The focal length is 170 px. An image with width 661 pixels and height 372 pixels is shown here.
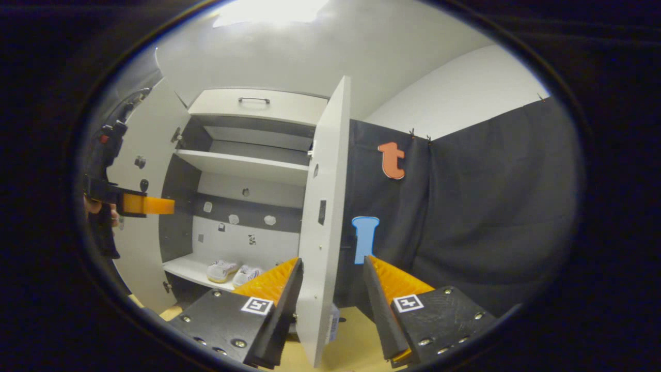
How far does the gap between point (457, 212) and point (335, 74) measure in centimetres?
182.1

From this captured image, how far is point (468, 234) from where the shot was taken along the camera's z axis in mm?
640

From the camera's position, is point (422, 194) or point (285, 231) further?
point (422, 194)

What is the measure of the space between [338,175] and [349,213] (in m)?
0.705

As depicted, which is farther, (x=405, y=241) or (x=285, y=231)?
(x=405, y=241)

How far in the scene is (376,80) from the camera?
1433 millimetres

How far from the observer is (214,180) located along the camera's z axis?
547 mm

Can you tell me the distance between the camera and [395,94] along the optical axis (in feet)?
5.263

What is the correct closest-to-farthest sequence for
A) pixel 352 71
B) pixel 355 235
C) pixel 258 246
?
pixel 258 246 < pixel 355 235 < pixel 352 71

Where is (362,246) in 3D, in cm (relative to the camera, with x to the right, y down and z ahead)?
(17.0, 34.9, 84.6)

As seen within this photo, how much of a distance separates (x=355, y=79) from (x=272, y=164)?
173.9 cm

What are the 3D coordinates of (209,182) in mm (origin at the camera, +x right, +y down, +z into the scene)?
(-497, -34, 539)

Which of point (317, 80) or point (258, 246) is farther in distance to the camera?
point (317, 80)

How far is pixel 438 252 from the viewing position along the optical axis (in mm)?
779

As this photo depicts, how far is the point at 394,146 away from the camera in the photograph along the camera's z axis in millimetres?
1011

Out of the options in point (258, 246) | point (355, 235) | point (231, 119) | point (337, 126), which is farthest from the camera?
point (355, 235)

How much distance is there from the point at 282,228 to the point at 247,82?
1948 millimetres

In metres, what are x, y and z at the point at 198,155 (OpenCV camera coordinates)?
(-0.386, -0.114, 0.355)

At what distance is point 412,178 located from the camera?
0.985m

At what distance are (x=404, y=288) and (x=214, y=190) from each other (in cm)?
69.7

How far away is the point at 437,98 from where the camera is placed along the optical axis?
1017mm

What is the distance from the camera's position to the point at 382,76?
1.337m

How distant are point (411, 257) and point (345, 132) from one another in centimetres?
102.8
